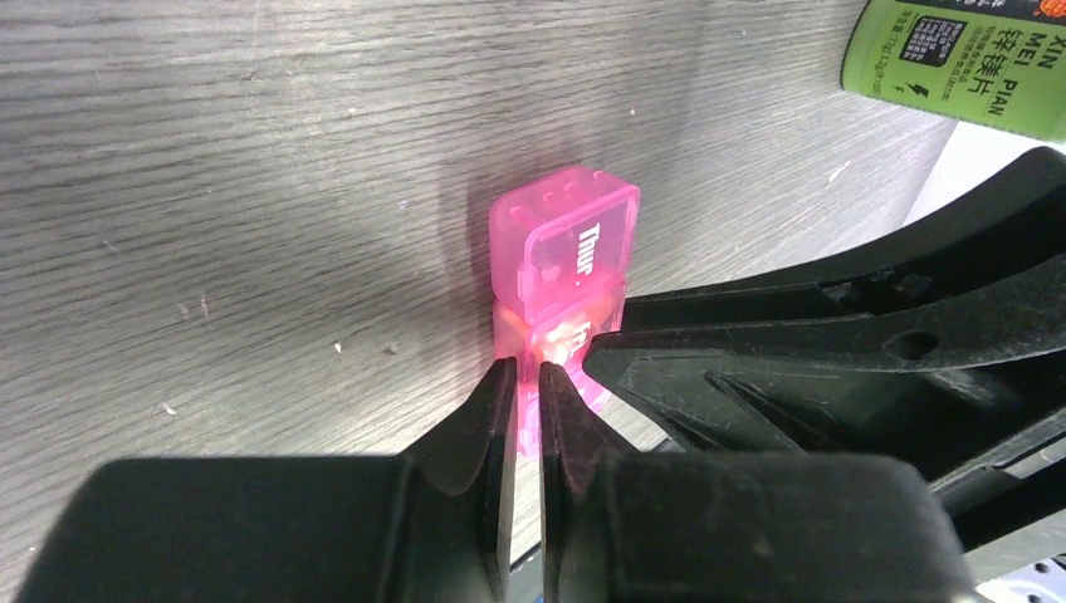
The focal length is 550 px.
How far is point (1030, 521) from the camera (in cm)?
11.2
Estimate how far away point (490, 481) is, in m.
0.080
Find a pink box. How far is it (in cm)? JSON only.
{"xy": [565, 219], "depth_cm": 12.2}
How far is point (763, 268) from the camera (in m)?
0.308
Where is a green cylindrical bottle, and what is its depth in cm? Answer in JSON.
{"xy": [961, 59], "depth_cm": 20.7}
